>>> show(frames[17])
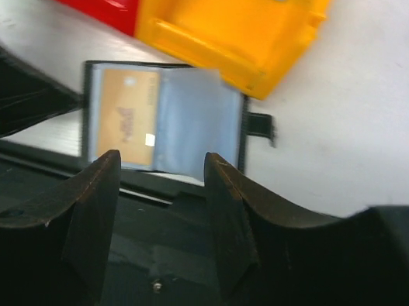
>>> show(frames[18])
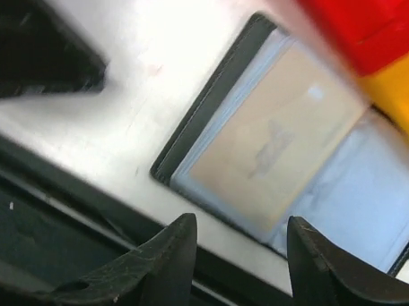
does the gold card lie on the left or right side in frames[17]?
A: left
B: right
A
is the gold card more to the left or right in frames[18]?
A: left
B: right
B
